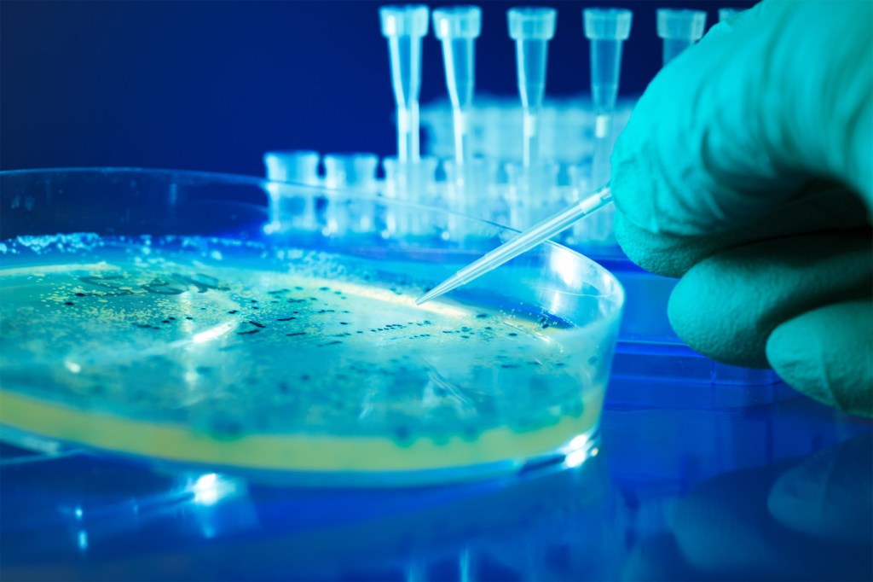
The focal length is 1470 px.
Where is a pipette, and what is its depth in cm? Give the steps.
Pixel: (522, 243)
Edges: (415, 302), (611, 190)
Size in pixels = √((611 − 415)² + (302 − 190)²) = 226 px
True size ≈ 2.8 cm
Depth = focal length × true size ÷ size in pixels = 1470 × 2.8 ÷ 226 = 18.2 cm
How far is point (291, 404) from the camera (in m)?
0.152
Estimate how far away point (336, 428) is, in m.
0.149
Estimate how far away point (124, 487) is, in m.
0.153
